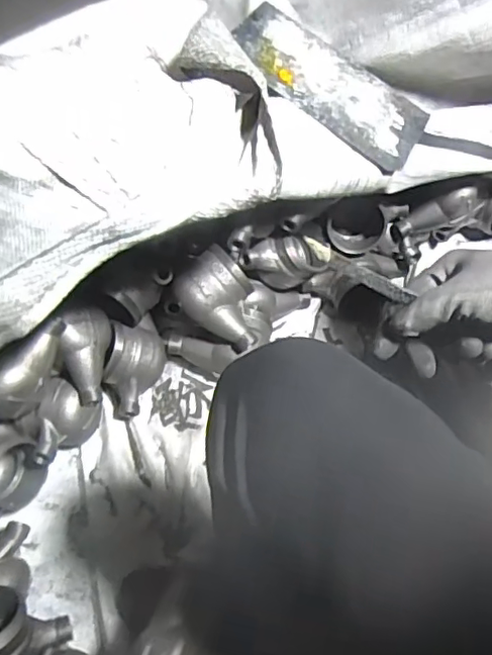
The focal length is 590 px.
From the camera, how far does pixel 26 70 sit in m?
0.410

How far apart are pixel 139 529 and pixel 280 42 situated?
0.571 meters

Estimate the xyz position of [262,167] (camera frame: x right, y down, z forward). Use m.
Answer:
(0.015, -0.143, 0.528)

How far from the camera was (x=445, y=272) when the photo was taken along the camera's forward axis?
39.2cm

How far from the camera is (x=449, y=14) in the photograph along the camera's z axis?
0.587 metres

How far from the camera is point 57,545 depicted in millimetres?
691

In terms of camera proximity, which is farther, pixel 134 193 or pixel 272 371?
pixel 134 193

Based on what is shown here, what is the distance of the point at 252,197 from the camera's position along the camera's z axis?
0.496 meters

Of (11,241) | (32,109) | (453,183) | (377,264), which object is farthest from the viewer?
(377,264)

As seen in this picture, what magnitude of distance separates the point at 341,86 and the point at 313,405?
1.452ft

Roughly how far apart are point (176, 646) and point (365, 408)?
11.61 inches

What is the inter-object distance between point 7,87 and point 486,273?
1.113ft

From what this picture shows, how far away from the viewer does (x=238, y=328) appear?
2.268 feet

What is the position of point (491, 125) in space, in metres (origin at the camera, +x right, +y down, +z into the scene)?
(0.275, -0.226, 0.650)

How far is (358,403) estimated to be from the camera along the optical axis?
333mm

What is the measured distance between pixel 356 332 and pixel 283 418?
0.466 m

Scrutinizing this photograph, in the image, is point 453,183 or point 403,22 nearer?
point 403,22

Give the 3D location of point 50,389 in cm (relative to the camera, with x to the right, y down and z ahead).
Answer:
(-21.9, 7.0, 67.3)

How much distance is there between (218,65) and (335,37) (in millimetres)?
196

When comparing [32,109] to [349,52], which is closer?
[32,109]

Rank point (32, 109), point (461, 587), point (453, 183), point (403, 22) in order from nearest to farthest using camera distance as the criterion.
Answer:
point (461, 587), point (32, 109), point (403, 22), point (453, 183)

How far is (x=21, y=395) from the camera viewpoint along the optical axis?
63.9cm

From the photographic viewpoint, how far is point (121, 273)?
0.670 meters
